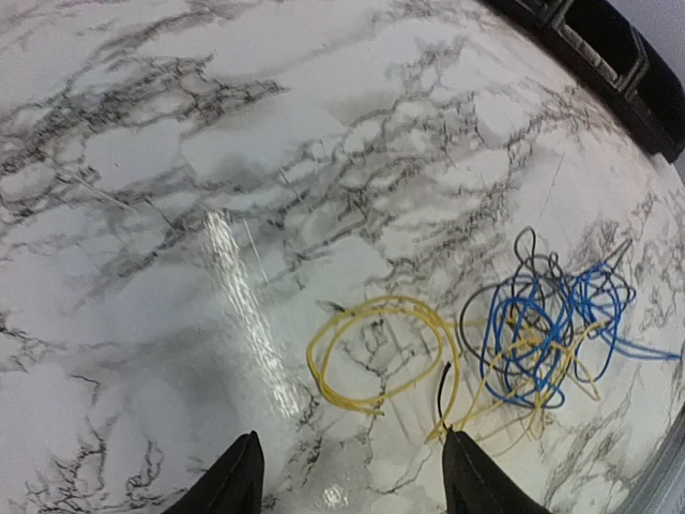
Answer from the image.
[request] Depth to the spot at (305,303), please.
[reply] Roughly 16.9 cm from the viewpoint.
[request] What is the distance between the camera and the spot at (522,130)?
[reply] It's roughly 26.1 cm from the lens.
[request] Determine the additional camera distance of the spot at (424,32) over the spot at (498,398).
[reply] 7.8 cm farther.
